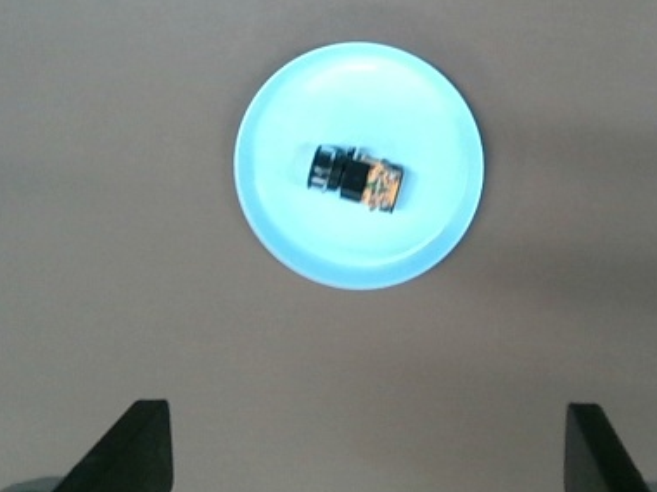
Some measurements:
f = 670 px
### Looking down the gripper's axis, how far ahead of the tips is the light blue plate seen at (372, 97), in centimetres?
about 34.8 cm

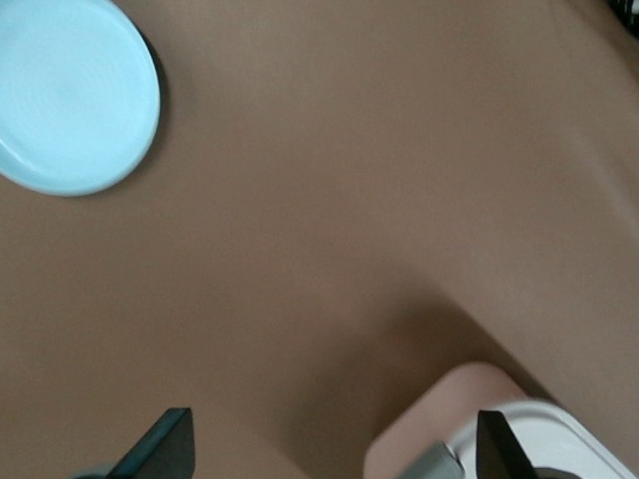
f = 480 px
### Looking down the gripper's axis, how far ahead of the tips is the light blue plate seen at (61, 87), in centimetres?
about 29.3 cm

